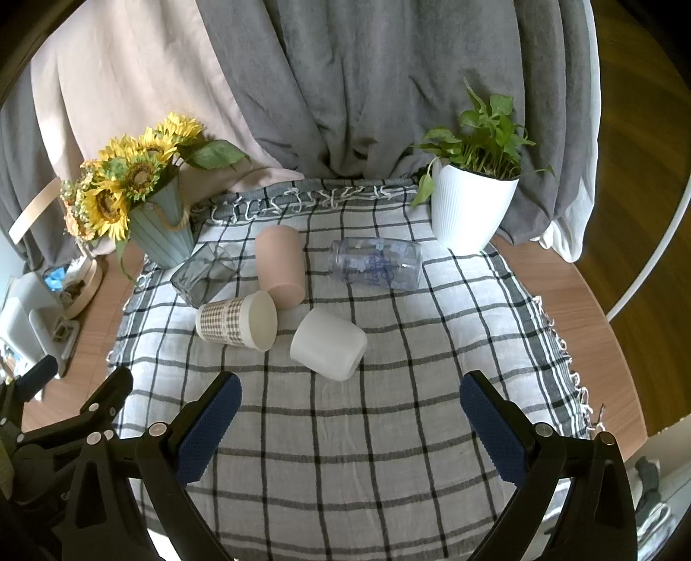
Which has fewer pixel columns between it and the image's left edge: the sunflower vase at (156, 228) or the pink cup at (279, 262)?
The sunflower vase.
Which arrow key, right or left, moves a cursor on this image from the pink cup at (279, 262) toward the sunflower vase at (156, 228)?
Left.
